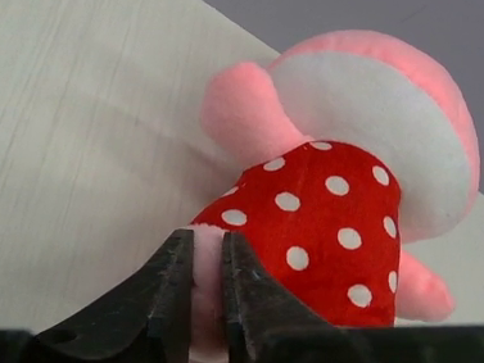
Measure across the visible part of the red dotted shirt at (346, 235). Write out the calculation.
Actual size ≈ 6.1 cm
Edge pixels: (254, 167), (396, 272)
Size in pixels = √((396 - 254)² + (272 - 167)²) = 177 px
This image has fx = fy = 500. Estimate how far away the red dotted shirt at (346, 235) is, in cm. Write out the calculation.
Depth = focal length · actual size / size in pixels = 500 · 6.1 / 177 = 17.2 cm
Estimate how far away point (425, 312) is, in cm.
19.9
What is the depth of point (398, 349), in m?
0.033
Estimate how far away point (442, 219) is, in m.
0.204
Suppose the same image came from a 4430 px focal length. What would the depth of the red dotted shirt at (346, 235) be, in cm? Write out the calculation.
Depth = focal length · actual size / size in pixels = 4430 · 6.1 / 177 = 152.7 cm
